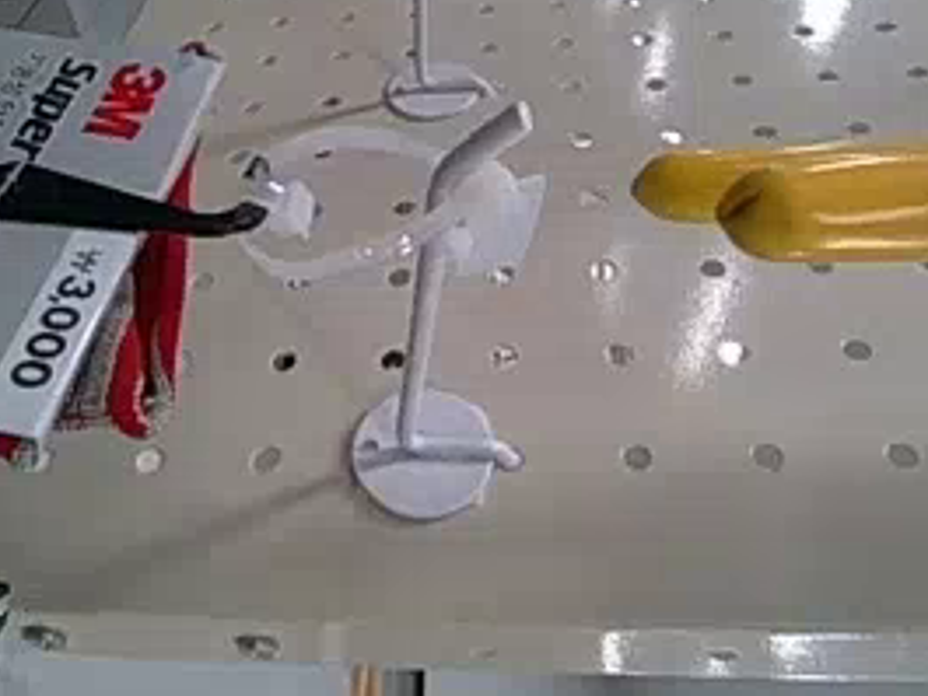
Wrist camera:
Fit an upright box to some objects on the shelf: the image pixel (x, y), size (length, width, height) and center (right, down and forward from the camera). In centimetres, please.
white plastic hook: [425, 452], [3.6, 3.2, 9.6], [-1.0, -0.3, 14.4] cm

